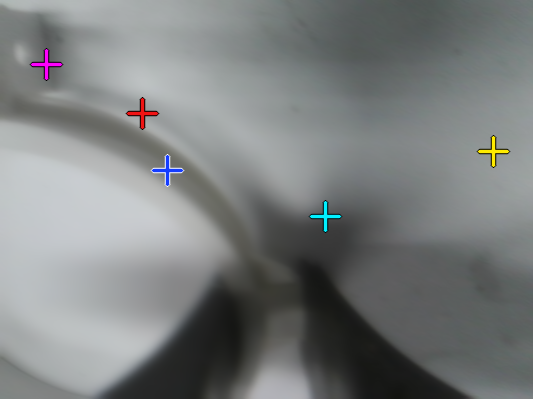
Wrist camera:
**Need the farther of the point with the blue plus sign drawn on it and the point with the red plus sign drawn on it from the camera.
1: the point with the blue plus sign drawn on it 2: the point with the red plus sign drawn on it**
2

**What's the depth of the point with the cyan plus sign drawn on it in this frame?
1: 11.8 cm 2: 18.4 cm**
1

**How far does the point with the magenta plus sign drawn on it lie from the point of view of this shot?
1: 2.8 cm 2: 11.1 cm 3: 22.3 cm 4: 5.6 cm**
2

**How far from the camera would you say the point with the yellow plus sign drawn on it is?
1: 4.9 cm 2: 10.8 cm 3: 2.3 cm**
2

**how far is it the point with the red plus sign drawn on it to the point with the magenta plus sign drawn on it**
2.8 cm

